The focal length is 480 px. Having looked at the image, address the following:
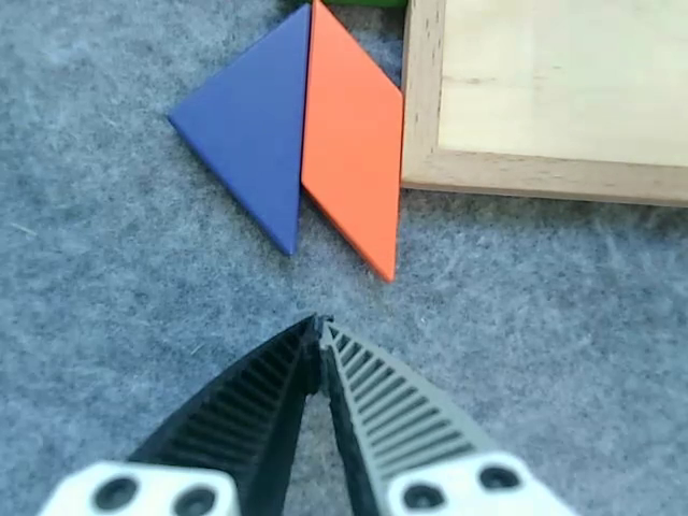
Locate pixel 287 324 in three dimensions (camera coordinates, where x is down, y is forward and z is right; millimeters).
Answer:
(17, 128, -15)

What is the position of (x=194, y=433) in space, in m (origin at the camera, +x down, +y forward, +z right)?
(0.031, 0.086, -0.026)

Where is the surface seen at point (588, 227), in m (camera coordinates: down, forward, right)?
(-0.009, 0.135, 0.068)

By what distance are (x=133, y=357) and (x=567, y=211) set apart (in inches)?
4.80

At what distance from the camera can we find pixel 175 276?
126mm

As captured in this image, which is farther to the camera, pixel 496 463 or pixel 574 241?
pixel 574 241

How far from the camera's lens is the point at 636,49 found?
5.33 inches

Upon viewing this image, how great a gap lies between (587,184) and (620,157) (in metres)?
0.016

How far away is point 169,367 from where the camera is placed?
0.125 metres

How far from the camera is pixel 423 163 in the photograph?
0.124 metres

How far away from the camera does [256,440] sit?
8.6 cm

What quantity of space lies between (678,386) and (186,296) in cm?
13.7

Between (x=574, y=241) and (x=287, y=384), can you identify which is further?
(x=574, y=241)

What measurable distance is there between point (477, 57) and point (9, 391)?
5.83 inches

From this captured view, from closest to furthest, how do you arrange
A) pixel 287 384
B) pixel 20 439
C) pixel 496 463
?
pixel 496 463
pixel 287 384
pixel 20 439

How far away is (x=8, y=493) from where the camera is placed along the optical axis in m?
0.121

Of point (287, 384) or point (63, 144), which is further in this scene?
point (63, 144)

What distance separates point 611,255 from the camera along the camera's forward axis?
13.5 centimetres

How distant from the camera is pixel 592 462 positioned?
0.436ft

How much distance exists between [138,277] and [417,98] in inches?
3.35

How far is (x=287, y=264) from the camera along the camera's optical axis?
128 mm

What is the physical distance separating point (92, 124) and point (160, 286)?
45mm

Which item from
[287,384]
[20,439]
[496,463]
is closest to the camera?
[496,463]
